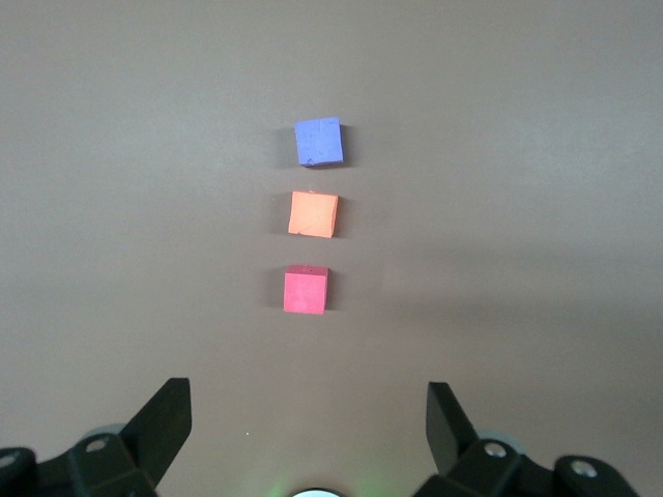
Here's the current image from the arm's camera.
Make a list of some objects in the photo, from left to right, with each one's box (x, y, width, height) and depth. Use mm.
- pink cube: [284, 265, 44, 50], 589 mm
- orange cube: [288, 192, 51, 46], 569 mm
- blue cube: [295, 117, 48, 50], 555 mm

